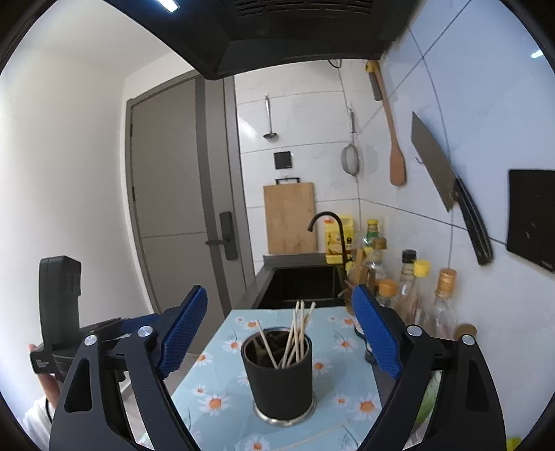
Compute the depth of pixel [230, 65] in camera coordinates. Close to 388 millimeters.
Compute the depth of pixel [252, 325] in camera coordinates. Close to 595 millimeters.
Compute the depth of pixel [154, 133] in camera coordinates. Close to 1158 millimeters.
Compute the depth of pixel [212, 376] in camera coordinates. Close to 388 millimeters.
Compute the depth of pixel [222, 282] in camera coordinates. Close to 1268 millimeters.
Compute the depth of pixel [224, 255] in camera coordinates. Close to 1226 millimeters.
